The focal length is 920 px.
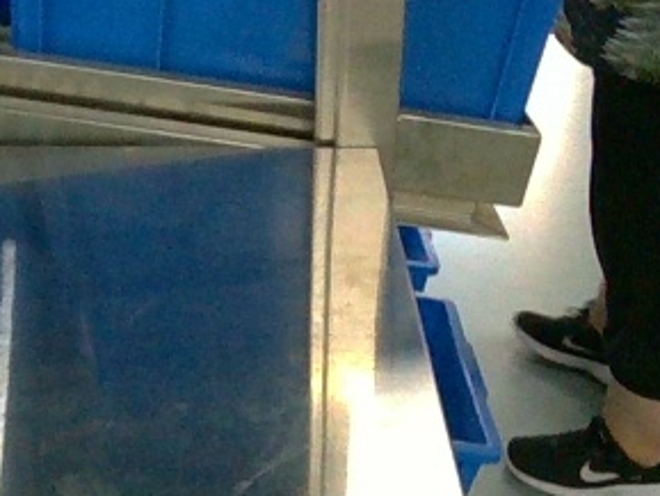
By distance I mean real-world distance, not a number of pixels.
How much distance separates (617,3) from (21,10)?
0.75 meters

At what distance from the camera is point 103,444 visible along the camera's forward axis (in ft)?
1.34

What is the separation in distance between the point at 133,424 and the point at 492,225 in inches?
20.12

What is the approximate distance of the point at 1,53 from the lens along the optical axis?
75.6 cm

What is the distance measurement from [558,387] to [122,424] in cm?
154.8

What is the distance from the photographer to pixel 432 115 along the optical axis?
81.4 centimetres

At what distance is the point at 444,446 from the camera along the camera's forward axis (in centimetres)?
41.9

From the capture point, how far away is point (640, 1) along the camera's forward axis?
1.15 metres

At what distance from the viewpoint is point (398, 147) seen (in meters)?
0.81

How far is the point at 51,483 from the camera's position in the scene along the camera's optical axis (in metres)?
0.38

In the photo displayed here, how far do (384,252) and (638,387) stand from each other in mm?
935

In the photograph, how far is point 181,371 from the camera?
0.47m

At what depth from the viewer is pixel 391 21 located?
696 millimetres

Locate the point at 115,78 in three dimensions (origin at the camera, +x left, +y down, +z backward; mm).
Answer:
(180, -140, -764)

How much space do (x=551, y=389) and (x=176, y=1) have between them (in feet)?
4.31

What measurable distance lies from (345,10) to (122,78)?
20.2 centimetres

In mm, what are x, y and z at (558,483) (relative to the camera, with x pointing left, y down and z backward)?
(-387, 404, -1568)

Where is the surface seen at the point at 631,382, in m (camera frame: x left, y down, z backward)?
(-0.456, 0.208, -1.417)
